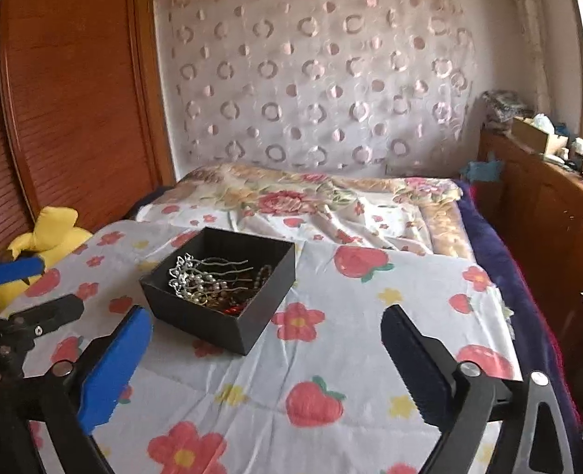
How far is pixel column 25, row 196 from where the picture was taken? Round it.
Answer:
23 inches
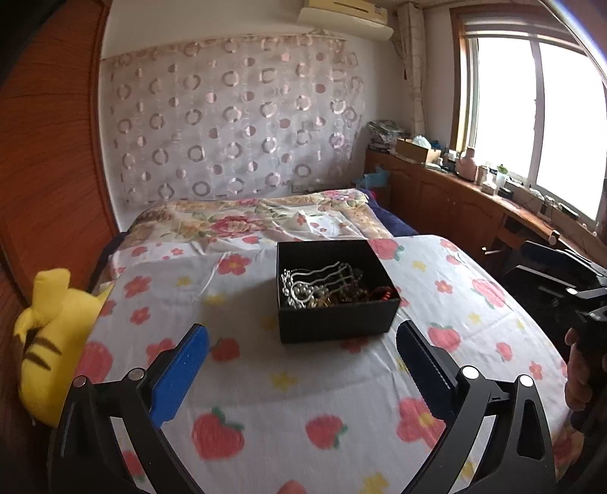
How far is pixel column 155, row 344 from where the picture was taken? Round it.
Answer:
9 inches
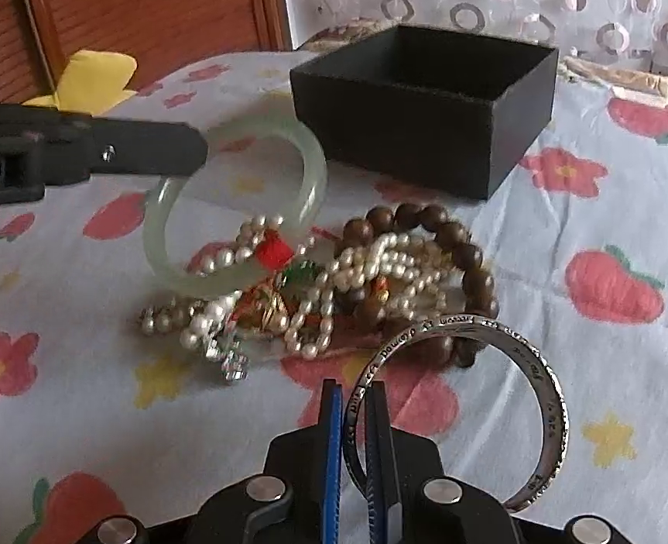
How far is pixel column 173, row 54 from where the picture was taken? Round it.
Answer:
41 inches
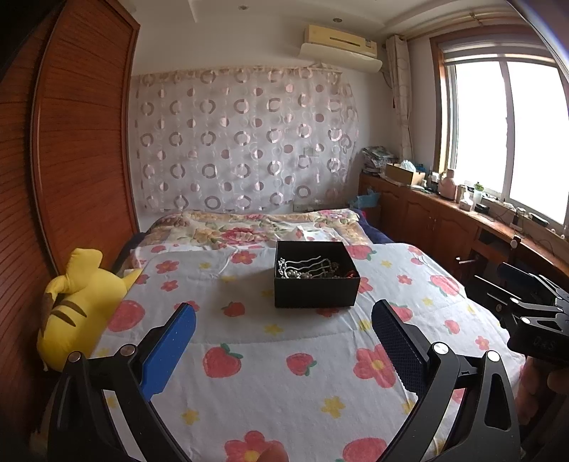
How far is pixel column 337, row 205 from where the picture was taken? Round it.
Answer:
92 inches
